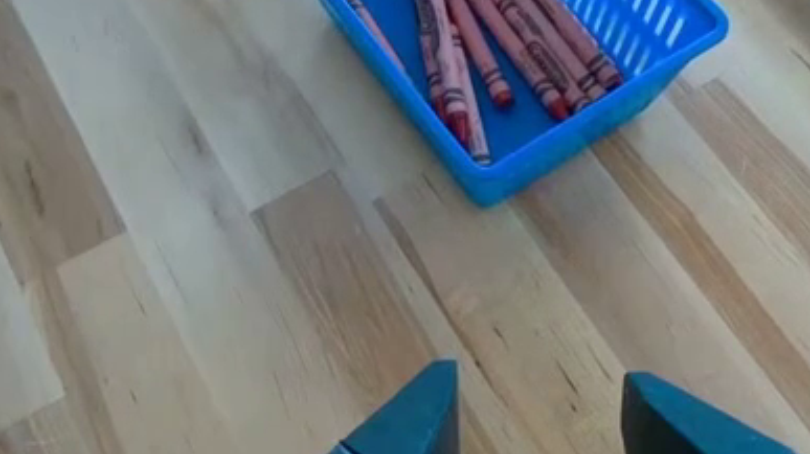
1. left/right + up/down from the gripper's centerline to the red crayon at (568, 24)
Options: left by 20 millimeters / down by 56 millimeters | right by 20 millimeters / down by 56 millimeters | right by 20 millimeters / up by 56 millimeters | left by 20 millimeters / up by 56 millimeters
right by 20 millimeters / up by 56 millimeters
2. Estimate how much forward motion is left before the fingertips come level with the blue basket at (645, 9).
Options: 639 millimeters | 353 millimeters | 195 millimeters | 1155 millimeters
195 millimeters
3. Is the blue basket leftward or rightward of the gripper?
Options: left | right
right
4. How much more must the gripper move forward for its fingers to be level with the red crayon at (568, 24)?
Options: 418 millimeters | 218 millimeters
218 millimeters
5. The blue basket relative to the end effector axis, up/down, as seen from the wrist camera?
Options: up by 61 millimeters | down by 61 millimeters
up by 61 millimeters
